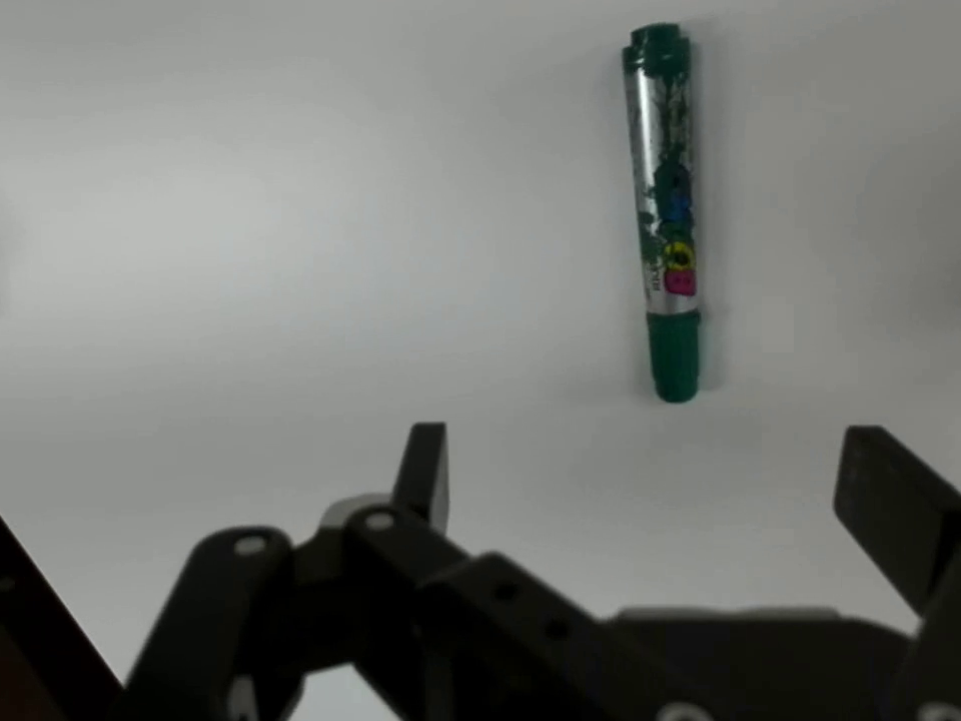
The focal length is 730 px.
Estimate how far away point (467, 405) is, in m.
0.300
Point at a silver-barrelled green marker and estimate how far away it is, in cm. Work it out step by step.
Pixel: (665, 201)
Edges: (637, 214), (695, 212)
Apparent size = √((695 − 637)² + (214 − 212)²) = 58 px
Physical size ≈ 1.8 cm
Depth = focal length × physical size ÷ apparent size = 730 × 1.8 ÷ 58 = 22.7 cm
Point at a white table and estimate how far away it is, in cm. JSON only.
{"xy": [285, 270], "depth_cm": 30.7}
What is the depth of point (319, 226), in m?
0.294
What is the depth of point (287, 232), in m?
0.300
